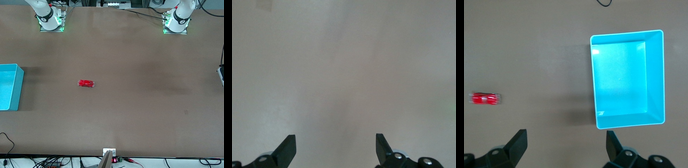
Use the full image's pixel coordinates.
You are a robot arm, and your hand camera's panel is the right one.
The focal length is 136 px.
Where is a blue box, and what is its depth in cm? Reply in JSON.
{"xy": [629, 121], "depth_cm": 50.3}
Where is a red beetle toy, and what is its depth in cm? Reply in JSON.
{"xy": [485, 99], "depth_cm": 53.4}
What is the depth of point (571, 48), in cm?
53.8
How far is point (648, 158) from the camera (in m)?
0.099
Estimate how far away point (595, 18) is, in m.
0.526
